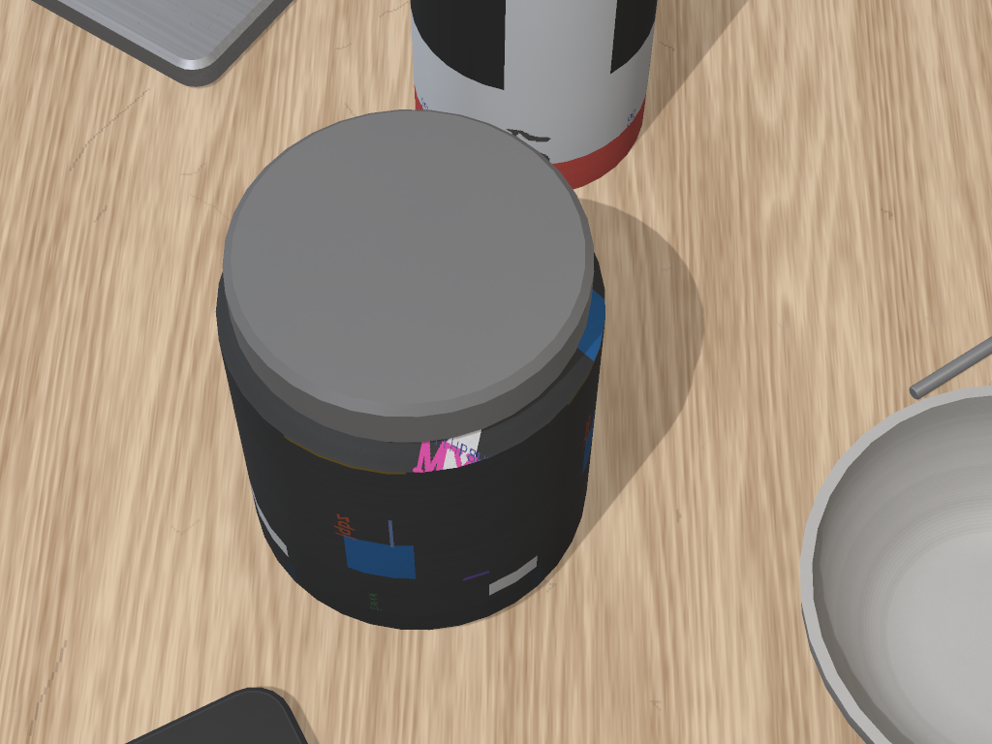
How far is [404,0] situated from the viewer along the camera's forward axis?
59.7cm

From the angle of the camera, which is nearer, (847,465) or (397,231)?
(397,231)

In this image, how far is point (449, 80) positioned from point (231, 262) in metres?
0.136

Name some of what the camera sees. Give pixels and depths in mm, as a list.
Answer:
- jar (414,364): 399 mm

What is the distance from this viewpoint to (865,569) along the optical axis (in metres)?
0.487

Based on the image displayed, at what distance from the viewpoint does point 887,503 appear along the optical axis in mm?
492

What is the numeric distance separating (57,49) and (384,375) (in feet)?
0.788

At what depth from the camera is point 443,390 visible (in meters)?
0.396

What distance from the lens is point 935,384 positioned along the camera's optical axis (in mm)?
523

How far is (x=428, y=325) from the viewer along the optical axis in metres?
0.404

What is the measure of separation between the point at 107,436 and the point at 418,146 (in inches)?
5.58

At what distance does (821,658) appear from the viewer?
44.7 cm

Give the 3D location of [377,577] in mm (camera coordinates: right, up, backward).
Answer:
(-28, -49, -457)

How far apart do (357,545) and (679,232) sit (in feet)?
0.526

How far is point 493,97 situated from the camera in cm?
52.3

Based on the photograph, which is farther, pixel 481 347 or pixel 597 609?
pixel 597 609

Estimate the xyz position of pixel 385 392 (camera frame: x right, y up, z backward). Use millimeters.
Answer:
(-23, -4, -396)

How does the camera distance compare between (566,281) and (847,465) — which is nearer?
(566,281)
